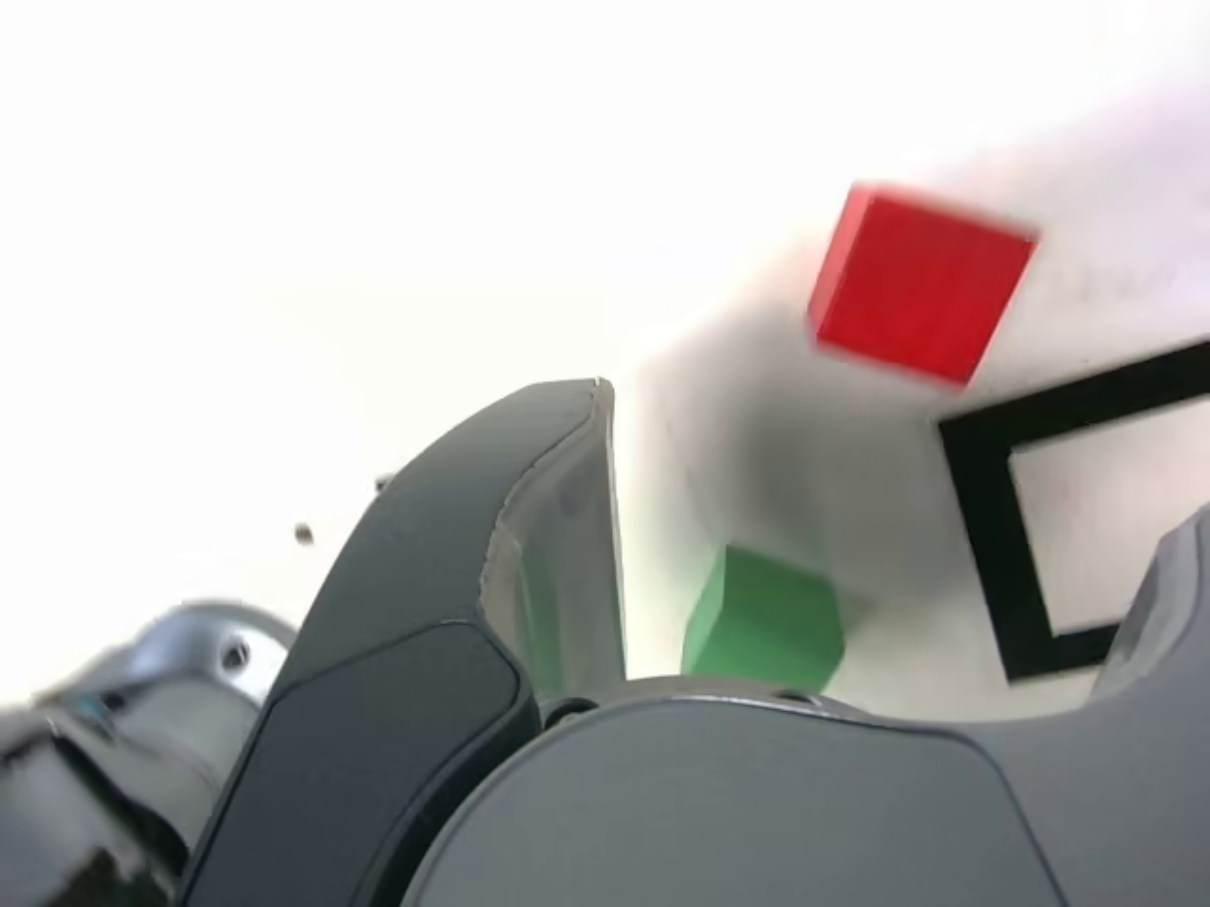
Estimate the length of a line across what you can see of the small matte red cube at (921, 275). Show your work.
Physical size ≈ 3.9 cm
Edges: (895, 364), (942, 205)
Size in pixels = √((942 − 895)² + (364 − 205)²) = 166 px
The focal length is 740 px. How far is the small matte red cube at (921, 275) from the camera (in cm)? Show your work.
Distance = focal length × physical size / size in pixels = 740 × 3.9 / 166 = 17.4 cm
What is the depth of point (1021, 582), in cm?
24.4
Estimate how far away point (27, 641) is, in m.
0.343
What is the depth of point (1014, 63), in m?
0.188
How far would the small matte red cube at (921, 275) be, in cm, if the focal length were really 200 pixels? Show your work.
Distance = focal length × physical size / size in pixels = 200 × 3.9 / 166 = 4.7 cm
